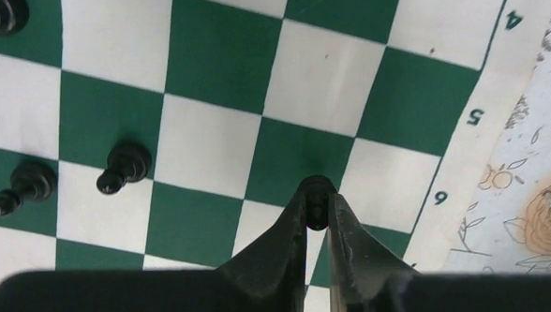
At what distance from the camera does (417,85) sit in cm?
14.7

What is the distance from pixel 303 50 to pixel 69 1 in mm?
81

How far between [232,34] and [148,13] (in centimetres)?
2.9

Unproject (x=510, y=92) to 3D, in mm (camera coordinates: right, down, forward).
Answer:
(89, -24, 144)

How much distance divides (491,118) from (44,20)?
167 millimetres

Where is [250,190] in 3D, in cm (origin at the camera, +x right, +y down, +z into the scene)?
(-1.0, 1.4, 16.9)

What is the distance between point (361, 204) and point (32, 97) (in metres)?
0.133

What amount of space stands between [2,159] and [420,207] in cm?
17.0

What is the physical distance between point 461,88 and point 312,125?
5.8 cm

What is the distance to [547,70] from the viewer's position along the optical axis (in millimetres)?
143

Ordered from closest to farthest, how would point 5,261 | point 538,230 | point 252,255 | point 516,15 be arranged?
point 252,255 < point 516,15 < point 538,230 < point 5,261

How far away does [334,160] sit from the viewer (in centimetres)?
16.1

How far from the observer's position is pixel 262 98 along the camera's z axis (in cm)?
15.4

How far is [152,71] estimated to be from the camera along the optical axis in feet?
0.501

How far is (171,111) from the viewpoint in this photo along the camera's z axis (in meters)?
0.158

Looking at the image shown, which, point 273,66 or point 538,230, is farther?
point 538,230

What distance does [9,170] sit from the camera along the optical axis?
0.173 meters

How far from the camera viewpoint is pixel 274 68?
0.488 feet

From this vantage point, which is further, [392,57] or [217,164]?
[217,164]

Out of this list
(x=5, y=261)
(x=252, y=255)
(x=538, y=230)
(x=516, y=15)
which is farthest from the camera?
(x=5, y=261)

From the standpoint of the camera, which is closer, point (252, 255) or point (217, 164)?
point (252, 255)

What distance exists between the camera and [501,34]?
137 millimetres

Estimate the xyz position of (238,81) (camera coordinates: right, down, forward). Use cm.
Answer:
(-1.3, -2.8, 15.2)
